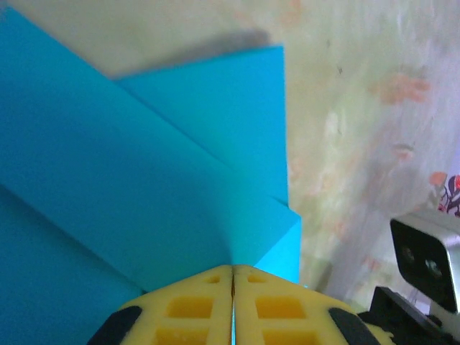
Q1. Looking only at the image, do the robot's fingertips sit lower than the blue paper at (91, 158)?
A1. yes

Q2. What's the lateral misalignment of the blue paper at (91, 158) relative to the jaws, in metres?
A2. 0.03 metres to the left

